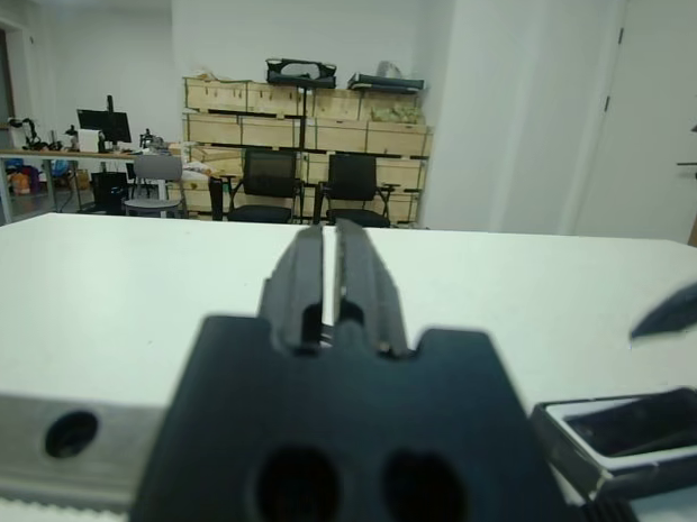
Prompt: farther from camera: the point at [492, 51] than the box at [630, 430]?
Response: Yep

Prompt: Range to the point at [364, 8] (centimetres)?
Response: Approximately 300.5 centimetres.

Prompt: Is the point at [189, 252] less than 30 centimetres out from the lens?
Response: Nope

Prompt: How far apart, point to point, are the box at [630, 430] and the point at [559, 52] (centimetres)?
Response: Approximately 339.8 centimetres.

